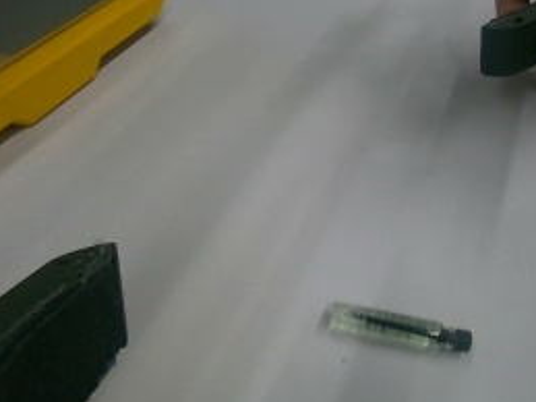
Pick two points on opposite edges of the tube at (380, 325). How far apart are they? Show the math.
True size ≈ 5.5 cm
Opposite edges: (325, 313), (471, 345)
Size in pixels = √((471 − 325)² + (345 − 313)²) = 149 px
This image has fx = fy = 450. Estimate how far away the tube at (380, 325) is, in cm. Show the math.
Distance = focal length × true size / size in pixels = 450 × 5.5 / 149 = 16.6 cm
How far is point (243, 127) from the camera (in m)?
0.239
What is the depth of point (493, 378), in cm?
16.4
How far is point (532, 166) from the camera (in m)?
0.237
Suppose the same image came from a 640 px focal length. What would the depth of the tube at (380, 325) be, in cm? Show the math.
Distance = focal length × true size / size in pixels = 640 × 5.5 / 149 = 23.6 cm
